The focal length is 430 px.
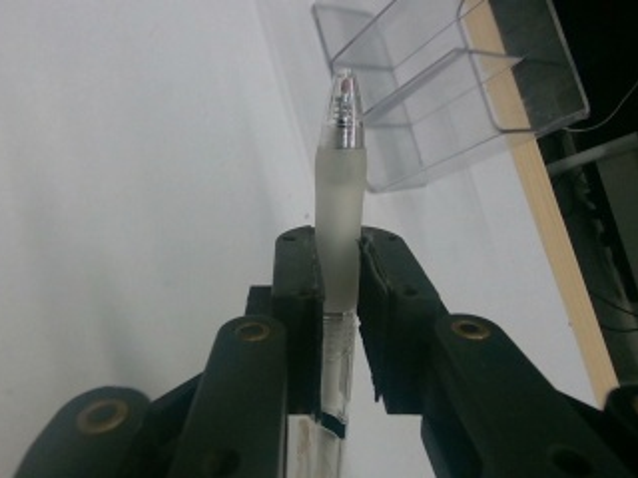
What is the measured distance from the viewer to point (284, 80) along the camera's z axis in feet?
0.798

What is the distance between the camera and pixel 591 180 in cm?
172.4

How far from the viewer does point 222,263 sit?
0.197 m

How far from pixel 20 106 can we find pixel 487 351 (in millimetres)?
184

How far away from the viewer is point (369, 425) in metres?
0.223

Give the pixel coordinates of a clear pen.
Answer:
(339, 188)

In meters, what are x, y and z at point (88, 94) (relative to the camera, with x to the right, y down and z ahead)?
(-0.098, -0.062, 0.179)

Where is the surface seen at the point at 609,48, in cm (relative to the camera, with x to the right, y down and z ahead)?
(88.7, -58.4, 136.1)

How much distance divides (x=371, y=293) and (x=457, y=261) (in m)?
0.219

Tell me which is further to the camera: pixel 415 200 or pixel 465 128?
pixel 415 200

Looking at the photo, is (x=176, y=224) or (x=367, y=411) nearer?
(x=176, y=224)

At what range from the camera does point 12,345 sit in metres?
0.145

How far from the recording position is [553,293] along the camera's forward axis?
0.346 m

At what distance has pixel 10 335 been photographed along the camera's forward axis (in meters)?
0.145

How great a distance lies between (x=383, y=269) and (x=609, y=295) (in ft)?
6.706

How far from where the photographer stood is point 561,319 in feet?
1.126

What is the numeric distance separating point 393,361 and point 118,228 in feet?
0.450

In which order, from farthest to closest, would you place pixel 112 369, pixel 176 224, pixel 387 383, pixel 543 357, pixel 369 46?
1. pixel 543 357
2. pixel 369 46
3. pixel 176 224
4. pixel 112 369
5. pixel 387 383
